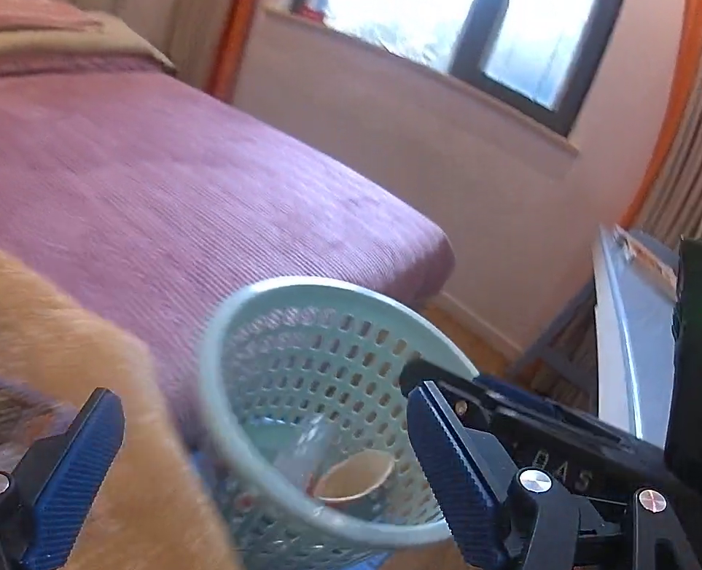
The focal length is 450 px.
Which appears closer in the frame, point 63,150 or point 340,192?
point 63,150

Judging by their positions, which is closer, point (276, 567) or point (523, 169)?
point (276, 567)

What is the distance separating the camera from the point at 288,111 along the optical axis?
214.9cm

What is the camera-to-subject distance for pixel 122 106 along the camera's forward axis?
1133 millimetres

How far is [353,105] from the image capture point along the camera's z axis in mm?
1984

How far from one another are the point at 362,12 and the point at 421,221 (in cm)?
136.0

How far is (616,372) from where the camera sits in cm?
61.3

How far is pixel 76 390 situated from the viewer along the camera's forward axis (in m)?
0.200

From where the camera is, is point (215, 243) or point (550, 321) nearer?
point (215, 243)

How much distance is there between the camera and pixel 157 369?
1.560ft

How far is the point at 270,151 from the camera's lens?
1239 millimetres

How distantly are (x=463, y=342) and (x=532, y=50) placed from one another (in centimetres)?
129.9

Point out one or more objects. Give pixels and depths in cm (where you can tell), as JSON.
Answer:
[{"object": "white table", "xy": [625, 305], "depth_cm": 77.5}, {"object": "paper cup", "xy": [355, 477]}, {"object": "pale green mesh basket", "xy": [267, 349]}, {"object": "orange cloth", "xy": [151, 499], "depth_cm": 17.6}, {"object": "purple cover", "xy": [122, 174], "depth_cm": 80.1}]

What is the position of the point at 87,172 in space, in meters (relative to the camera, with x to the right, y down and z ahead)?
(-0.512, -0.226, 0.759)

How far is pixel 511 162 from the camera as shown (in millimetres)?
1729

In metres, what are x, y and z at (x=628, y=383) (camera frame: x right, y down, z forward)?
(0.393, 0.134, 0.530)

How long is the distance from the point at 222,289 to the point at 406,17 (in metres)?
1.815

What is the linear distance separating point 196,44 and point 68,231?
2033 millimetres
